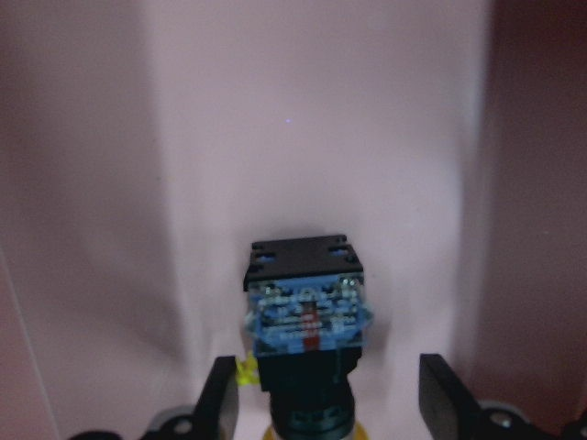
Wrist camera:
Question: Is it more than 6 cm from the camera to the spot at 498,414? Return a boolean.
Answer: true

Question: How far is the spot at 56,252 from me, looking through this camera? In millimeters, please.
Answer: The depth is 139 mm.

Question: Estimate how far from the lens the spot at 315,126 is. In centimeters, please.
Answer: Approximately 13.0 cm.

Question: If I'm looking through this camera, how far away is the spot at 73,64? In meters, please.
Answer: It's roughly 0.120 m from the lens.

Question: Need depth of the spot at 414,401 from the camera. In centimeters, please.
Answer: I'd say 17.2 cm.

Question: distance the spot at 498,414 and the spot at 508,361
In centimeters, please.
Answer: That's roughly 6.3 cm.

